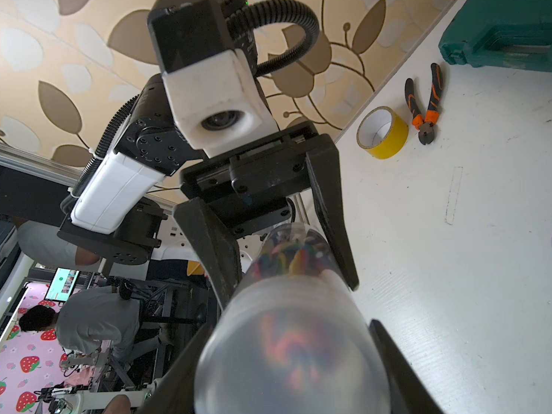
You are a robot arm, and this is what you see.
[request] The surface at x=149, y=242 or the surface at x=363, y=370: which one is nearer the camera?
[reply] the surface at x=363, y=370
[request] The surface at x=471, y=287 or the surface at x=163, y=20: which one is nearer the camera?
[reply] the surface at x=163, y=20
[request] The surface at x=388, y=236 or the surface at x=70, y=64: which one is nearer the camera?
[reply] the surface at x=388, y=236
[request] Are the camera and the surface at x=447, y=16 separated by more than 100 cm?
[reply] no
[request] Now find how far the surface at x=149, y=242 is from the surface at x=447, y=16. Give it in centimeters.
[reply] approx. 69.2 cm
